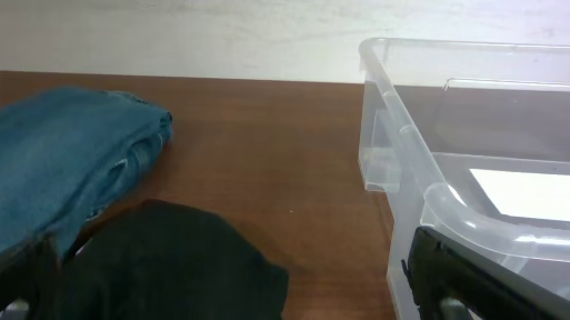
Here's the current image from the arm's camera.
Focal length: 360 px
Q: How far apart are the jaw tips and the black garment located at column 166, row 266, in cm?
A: 17.5
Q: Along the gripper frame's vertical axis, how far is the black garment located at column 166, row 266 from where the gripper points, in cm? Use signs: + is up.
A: -12.8
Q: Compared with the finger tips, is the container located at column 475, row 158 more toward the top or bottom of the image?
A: top
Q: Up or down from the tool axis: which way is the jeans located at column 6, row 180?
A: down
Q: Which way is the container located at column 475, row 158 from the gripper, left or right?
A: right
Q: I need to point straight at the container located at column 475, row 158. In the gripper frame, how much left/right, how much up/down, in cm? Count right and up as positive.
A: [27.2, -14.8]
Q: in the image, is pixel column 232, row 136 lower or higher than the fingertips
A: higher
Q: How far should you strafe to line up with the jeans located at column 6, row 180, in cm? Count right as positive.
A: -19.3
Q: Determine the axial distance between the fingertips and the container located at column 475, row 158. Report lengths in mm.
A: 281
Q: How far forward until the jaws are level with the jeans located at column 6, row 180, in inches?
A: 6.9
